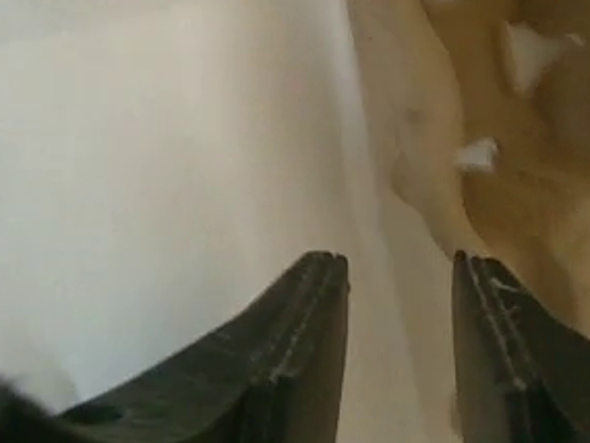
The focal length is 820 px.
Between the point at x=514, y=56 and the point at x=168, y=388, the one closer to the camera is the point at x=168, y=388.
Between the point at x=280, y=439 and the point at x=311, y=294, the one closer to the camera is the point at x=280, y=439.
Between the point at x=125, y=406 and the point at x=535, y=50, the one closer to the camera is the point at x=125, y=406.
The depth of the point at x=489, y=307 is 11.2 cm.
